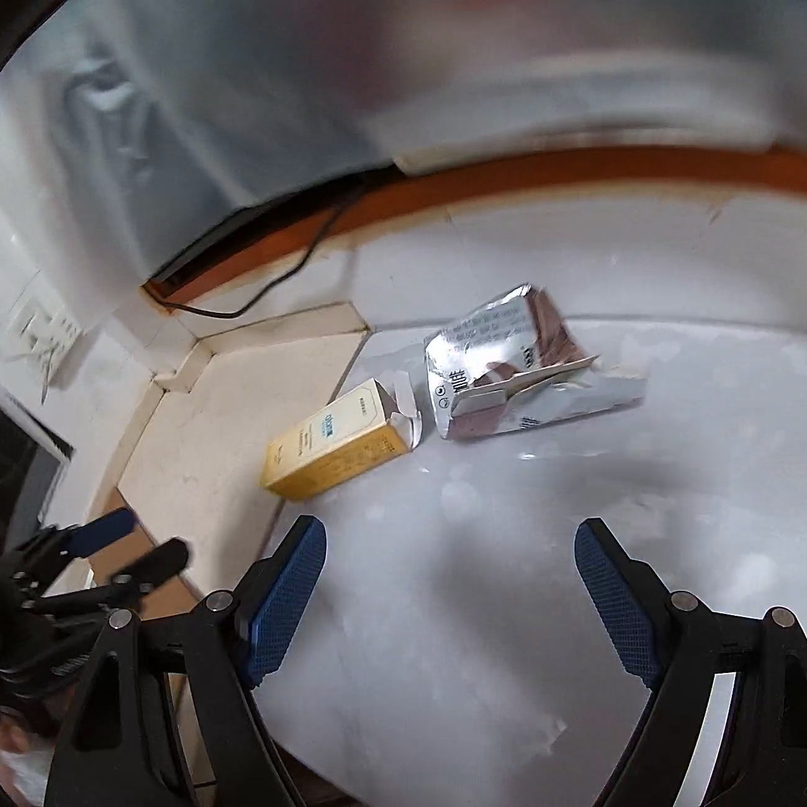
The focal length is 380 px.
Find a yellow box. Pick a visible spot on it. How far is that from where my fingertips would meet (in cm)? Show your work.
Where the fingertips would meet: at (449, 531), depth ≈ 12.9 cm
Yellow box: at (361, 429), depth ≈ 25.5 cm
Forward = object depth − fingertip depth = 25.5 − 12.9 = 12.6 cm
Right of the fingertips ≈ -5.8 cm
Down from the fingertips ≈ -3.4 cm
Distance = √(forward² + right² + down²) = √(12.6² + (-5.8)² + (-3.4)²) = 14.3 cm
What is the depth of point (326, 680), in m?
0.21
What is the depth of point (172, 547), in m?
0.14
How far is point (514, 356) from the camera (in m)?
0.25
